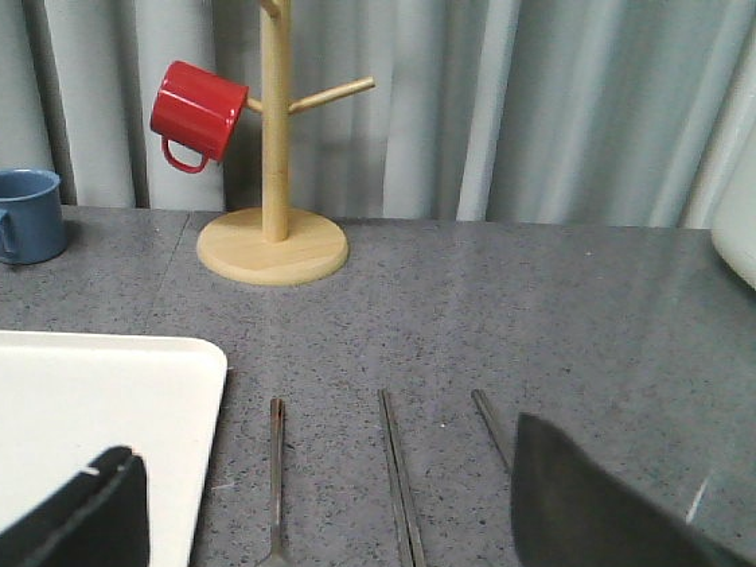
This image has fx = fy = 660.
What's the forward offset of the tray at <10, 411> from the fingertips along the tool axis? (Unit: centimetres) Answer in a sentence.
Measured along the approach axis, the fingertips are short of the tray by 29.1 centimeters.

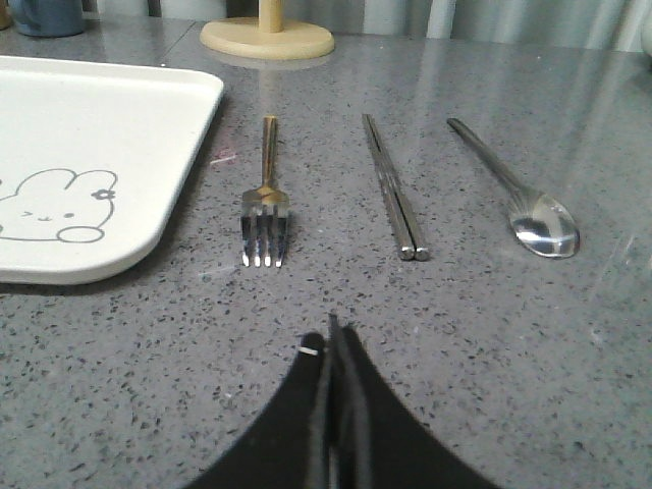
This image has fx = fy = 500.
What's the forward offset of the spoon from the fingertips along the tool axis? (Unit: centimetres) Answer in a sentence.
Measured along the approach axis, the fingertips are short of the spoon by 16.1 centimeters.

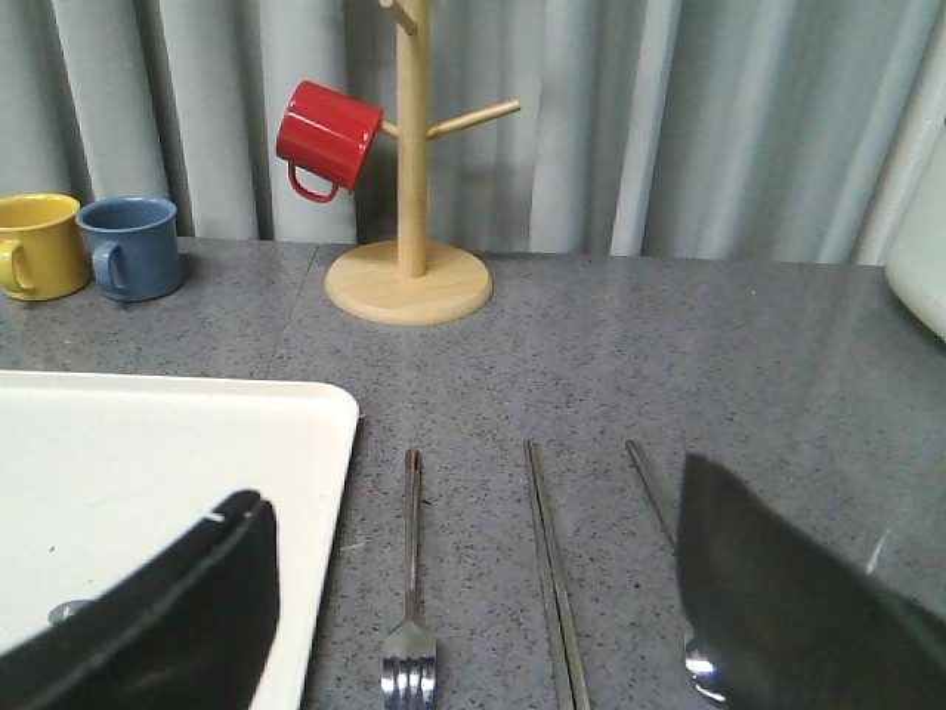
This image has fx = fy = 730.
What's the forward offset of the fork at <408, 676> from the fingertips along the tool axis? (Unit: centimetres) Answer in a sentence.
Measured along the approach axis, the fingertips are short of the fork at <408, 676> by 15.6 centimeters.

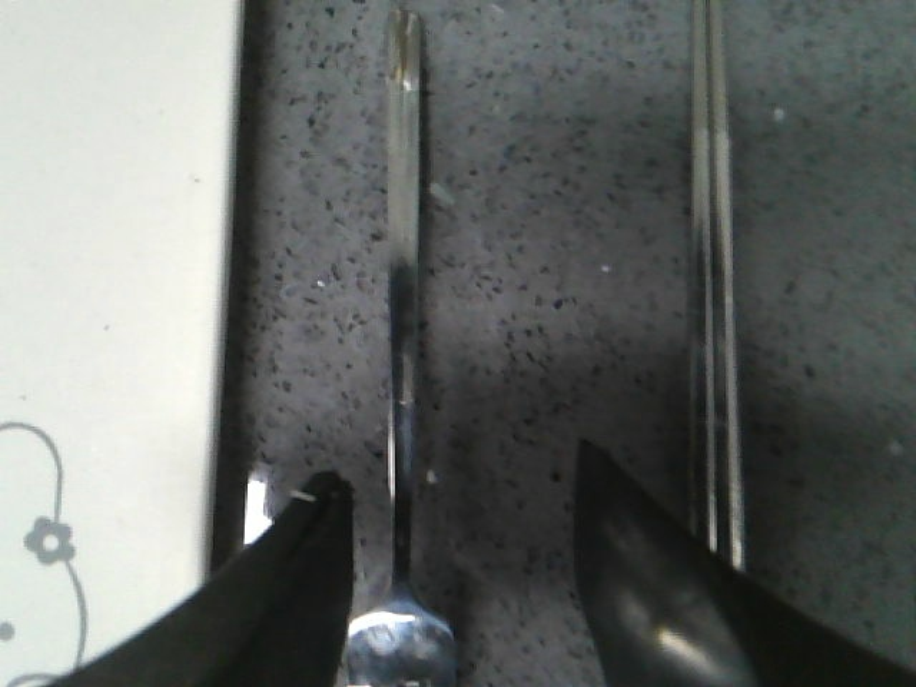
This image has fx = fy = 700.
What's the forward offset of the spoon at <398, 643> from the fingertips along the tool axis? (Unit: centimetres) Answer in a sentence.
Measured along the approach axis, the fingertips are short of the spoon at <398, 643> by 3.1 centimeters.

